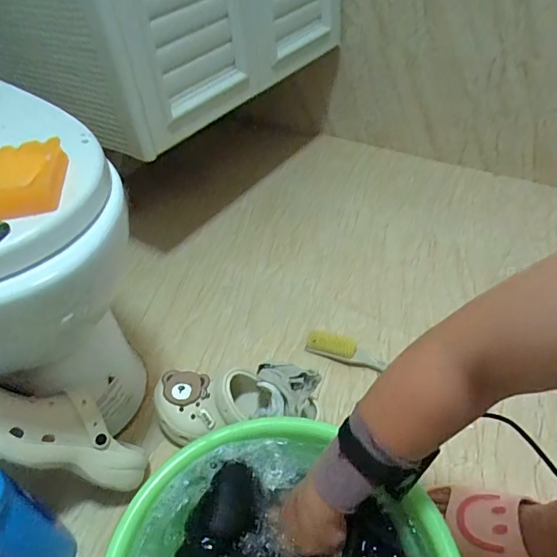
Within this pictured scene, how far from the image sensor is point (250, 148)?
1.22 meters

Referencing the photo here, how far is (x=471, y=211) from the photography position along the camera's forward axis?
1058 millimetres

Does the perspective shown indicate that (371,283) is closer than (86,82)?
No

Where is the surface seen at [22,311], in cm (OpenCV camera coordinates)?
(-26.8, 3.6, 46.8)

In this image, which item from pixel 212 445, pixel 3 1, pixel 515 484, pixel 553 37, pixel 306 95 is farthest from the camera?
pixel 306 95

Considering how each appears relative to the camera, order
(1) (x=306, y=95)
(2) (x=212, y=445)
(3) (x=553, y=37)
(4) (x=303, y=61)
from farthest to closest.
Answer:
1. (1) (x=306, y=95)
2. (4) (x=303, y=61)
3. (3) (x=553, y=37)
4. (2) (x=212, y=445)

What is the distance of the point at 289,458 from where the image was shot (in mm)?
556

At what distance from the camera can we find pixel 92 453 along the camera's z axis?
22.40 inches

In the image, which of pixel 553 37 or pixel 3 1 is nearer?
pixel 3 1

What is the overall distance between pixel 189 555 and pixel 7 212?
40.0 cm

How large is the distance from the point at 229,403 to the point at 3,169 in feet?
1.30

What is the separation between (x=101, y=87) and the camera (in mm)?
771

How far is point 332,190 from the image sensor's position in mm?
1182

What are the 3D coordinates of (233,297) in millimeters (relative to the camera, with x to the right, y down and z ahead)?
(-89, 40, 903)

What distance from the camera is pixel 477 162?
3.894 ft

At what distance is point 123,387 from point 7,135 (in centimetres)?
37.9

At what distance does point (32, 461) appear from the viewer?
516mm

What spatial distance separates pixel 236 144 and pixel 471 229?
0.59 meters

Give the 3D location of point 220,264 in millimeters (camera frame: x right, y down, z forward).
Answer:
(-124, -26, 982)

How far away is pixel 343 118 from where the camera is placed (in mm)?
1320

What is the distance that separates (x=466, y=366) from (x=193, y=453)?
0.35m

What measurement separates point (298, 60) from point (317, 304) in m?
0.55

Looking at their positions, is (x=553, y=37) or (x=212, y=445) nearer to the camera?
(x=212, y=445)
